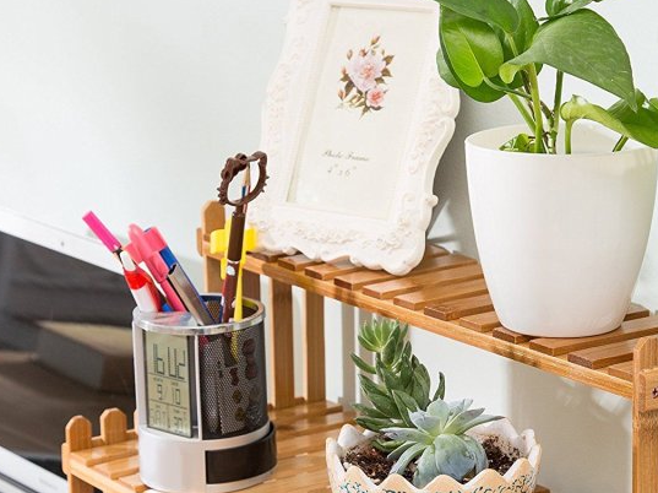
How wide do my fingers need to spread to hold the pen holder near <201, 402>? approximately 0.07m
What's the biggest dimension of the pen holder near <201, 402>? approximately 0.10m
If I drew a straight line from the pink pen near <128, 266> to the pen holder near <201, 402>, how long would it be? approximately 0.09m
